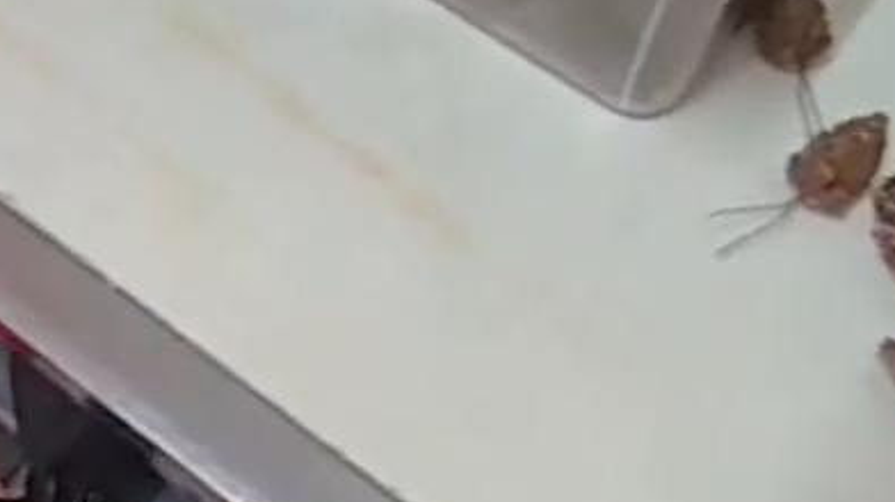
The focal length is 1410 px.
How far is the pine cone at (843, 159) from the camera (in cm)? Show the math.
Edges: (798, 205), (887, 119)
True size ≈ 3.9 cm
Apparent size = √((887 − 798)² + (205 − 119)²) = 124 px
Distance from the camera = focal length × true size / apparent size = 1410 × 3.9 / 124 = 44.3 cm
